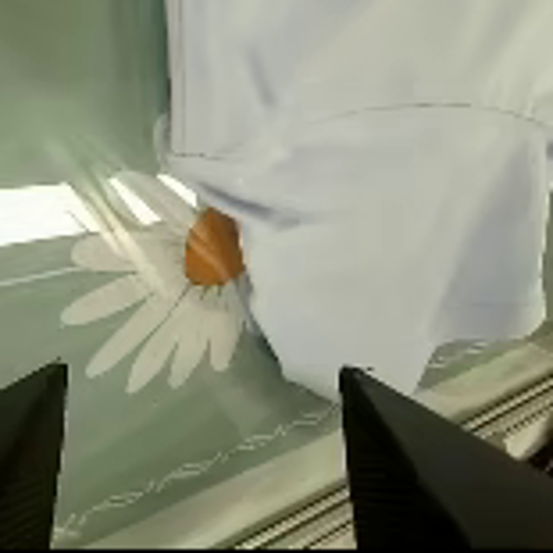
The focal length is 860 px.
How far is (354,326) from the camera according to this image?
362mm

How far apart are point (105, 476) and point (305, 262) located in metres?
0.104

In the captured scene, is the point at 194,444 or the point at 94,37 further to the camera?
the point at 194,444

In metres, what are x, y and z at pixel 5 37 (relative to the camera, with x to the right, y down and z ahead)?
(-0.059, -0.052, 0.181)

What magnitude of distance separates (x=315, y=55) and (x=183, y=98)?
0.050m

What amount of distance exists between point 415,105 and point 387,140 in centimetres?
1.6

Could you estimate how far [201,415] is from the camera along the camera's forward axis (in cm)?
32.1

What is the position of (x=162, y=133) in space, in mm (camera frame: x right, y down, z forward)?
(-31, -38, 228)

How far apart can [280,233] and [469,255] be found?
0.452ft

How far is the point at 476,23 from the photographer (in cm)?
30.6

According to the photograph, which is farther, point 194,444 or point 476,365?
point 476,365

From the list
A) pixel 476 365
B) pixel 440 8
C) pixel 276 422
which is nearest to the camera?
pixel 440 8

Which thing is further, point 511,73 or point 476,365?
point 476,365

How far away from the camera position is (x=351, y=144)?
292 millimetres

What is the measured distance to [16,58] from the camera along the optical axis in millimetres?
186

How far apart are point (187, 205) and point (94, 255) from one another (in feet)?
0.106

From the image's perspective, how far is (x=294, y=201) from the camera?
0.287 meters

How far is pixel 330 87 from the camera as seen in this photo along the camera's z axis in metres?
0.267

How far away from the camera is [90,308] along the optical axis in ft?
0.806

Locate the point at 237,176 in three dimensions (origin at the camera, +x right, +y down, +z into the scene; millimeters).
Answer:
(-12, -30, 259)

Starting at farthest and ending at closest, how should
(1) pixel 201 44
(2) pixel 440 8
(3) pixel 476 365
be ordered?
(3) pixel 476 365, (2) pixel 440 8, (1) pixel 201 44

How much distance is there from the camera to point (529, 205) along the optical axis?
411 mm

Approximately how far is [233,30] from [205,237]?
0.066 meters
